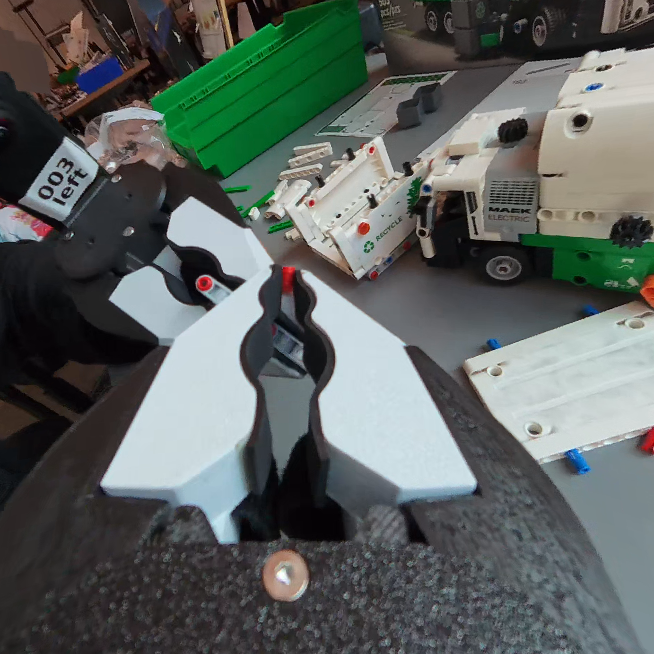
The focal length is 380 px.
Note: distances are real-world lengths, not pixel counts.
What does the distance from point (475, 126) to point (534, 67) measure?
0.262m

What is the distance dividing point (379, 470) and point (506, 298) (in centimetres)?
19.5

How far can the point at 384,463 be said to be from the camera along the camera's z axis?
7.0 centimetres

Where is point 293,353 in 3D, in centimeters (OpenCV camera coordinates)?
(-1.4, 1.0, 14.7)

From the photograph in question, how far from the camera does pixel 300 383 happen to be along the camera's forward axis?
24.3 centimetres

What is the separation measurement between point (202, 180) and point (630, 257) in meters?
0.203

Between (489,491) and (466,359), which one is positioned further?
(466,359)

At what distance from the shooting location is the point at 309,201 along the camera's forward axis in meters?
0.293

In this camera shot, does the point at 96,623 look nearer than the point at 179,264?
Yes

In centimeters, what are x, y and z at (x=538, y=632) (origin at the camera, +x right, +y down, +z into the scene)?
(2.4, 3.6, 4.9)

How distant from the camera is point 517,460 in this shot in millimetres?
73

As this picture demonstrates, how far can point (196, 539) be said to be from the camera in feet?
0.184

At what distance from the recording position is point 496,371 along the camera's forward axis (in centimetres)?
20.0

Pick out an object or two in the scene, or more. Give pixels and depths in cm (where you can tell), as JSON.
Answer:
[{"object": "green bin", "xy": [265, 89], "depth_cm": 47.7}, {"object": "white ribbed panel", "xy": [605, 379], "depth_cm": 18.1}, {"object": "grey connector", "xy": [212, 286], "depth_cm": 14.8}, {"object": "red pin", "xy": [288, 275]}, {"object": "white side assembly", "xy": [354, 212]}]

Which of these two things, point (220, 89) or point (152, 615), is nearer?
point (152, 615)

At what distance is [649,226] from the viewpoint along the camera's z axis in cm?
16.2

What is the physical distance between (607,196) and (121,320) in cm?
21.6

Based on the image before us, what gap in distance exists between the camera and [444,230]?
0.229 meters
